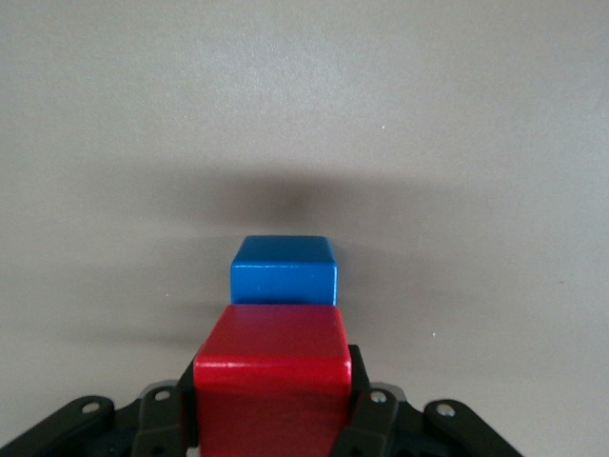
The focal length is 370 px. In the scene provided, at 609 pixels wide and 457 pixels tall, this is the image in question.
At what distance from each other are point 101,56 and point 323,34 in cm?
11.5

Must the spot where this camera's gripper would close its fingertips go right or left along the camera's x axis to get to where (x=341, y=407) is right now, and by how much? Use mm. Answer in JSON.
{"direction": "right", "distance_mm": 22}

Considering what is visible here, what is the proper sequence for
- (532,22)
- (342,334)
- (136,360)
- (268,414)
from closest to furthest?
1. (268,414)
2. (342,334)
3. (532,22)
4. (136,360)

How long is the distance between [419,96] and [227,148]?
0.107m

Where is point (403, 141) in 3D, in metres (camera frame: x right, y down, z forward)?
(0.054, -0.049, 0.203)

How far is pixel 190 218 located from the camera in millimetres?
209

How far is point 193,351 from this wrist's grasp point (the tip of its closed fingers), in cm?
9.1

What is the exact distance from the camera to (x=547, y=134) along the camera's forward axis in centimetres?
20.5

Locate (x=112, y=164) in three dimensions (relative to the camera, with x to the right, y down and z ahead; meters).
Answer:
(-0.107, -0.036, 0.201)

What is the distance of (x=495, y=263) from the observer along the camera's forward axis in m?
0.222

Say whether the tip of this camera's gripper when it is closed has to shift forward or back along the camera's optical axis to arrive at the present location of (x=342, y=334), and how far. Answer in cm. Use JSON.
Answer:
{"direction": "back", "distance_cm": 2.5}

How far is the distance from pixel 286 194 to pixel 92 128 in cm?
11.0

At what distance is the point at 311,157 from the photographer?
0.668ft

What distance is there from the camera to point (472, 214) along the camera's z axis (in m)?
0.214

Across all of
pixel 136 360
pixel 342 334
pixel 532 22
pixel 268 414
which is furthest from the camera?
pixel 136 360

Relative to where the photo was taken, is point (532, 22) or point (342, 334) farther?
point (532, 22)

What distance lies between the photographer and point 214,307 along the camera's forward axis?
223 mm

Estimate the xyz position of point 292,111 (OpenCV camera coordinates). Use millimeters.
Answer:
(-8, -63, 198)

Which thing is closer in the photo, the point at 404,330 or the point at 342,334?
the point at 342,334

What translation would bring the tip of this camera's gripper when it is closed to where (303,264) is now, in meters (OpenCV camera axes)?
(0.009, -0.044, 0.008)

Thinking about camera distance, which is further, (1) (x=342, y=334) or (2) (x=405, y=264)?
(2) (x=405, y=264)

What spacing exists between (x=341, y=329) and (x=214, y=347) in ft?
0.157

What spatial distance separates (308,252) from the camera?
186mm

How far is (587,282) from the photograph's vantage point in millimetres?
227

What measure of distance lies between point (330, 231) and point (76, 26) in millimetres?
169

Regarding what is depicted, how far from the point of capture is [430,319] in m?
0.230

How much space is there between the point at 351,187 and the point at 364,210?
0.016 meters
